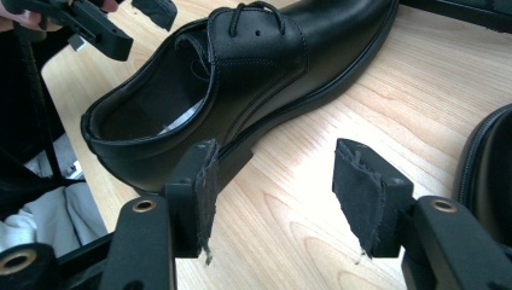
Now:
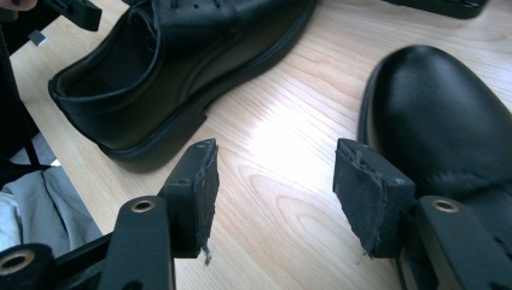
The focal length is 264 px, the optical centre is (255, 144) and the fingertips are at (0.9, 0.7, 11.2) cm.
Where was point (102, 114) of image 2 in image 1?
[139, 158]
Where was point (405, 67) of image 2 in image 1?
out of view
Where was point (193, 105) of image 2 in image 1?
[241, 143]
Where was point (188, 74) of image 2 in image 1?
[242, 113]
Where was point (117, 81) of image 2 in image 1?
[160, 112]
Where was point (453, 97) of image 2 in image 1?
out of view
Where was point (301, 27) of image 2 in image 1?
[372, 54]
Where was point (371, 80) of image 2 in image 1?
[483, 132]
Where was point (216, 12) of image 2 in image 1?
[280, 40]
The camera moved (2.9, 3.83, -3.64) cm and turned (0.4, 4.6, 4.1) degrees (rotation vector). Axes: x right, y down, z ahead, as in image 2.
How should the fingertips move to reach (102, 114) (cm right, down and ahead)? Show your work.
Same point in image 1: (139, 158)
Lens distortion: small
Corrected for the turn = (139, 158) rotated by (-0.4, -4.6, -4.1) degrees = (114, 170)
Disparity in y = 170 - 114 = 56 px
Pixels from centre = 170 - 144 = 26 px
Depth = (focal length * move down - pixels from centre * move ahead) / disparity = (264 * 3.83 - 26 * (-3.64)) / 56 = (1011.12 - (-94.64)) / 56 = 1105.76 / 56 = 19.7 cm
Right of the camera ~ -11.6 cm
Down from the camera ~ -2.3 cm
From the fingertips = (right, down, depth) - fingertips = (-11.6, -2.3, 19.7) - (0.9, 0.7, 11.2) = (-12.5, -3.0, 8.5) cm
Between the fingers? no
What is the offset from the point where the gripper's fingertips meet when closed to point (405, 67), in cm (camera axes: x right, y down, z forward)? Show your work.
Same point in image 1: out of view, so can't triangulate
Depth by eye ~ 16.5 cm
Right of the camera ~ 9.5 cm
Down from the camera ~ -4.9 cm
From the fingertips = (right, down, depth) - fingertips = (9.5, -4.9, 16.5) - (0.9, 0.7, 11.2) = (8.6, -5.6, 5.3) cm
Between the fingers? no
